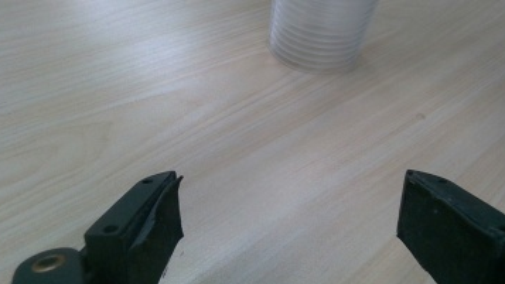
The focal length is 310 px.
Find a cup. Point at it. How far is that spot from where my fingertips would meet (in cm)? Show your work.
Where the fingertips would meet: at (285, 190), depth ≈ 11.4 cm
Cup: at (317, 28), depth ≈ 19.8 cm
Forward = object depth − fingertip depth = 19.8 − 11.4 = 8.4 cm
Right of the fingertips ≈ 2.8 cm
Down from the fingertips ≈ -9.9 cm
Straight-line distance = √(forward² + right² + down²) = √(8.4² + 2.8² + (-9.9)²) = 13.3 cm
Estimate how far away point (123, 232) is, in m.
0.066
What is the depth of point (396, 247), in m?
0.150
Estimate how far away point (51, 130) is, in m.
0.173
